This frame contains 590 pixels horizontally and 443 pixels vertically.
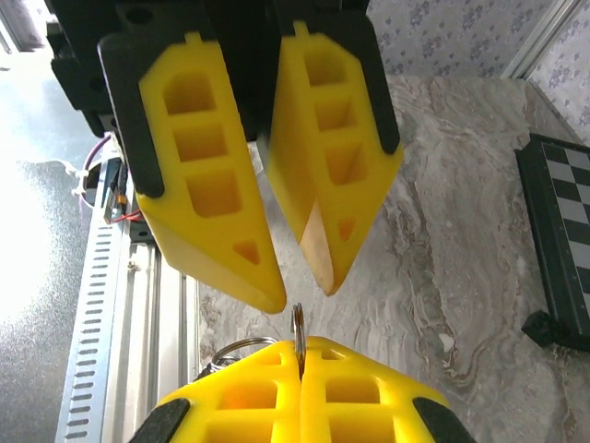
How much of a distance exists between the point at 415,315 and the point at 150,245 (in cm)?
34.2

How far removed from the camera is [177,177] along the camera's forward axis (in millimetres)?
77

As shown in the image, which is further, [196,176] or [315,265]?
[315,265]

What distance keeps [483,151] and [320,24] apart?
63.7 cm

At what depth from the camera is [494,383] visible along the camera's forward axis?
41.5cm

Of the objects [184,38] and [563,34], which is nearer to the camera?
[184,38]

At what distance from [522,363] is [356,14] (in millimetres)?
480

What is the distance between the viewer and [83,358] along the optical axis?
371 mm

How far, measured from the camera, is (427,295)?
18.29 inches

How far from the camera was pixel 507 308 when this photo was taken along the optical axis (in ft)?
1.54

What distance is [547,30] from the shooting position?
746 mm

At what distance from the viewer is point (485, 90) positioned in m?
0.74

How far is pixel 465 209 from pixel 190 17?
55.0cm

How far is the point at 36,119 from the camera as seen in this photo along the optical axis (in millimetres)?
532

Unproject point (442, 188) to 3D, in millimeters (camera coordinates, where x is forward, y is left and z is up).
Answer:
(572, -234, 53)

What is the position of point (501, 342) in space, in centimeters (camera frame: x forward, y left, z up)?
(44.3, -25.4, -15.0)

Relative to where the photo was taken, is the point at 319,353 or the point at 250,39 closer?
the point at 319,353
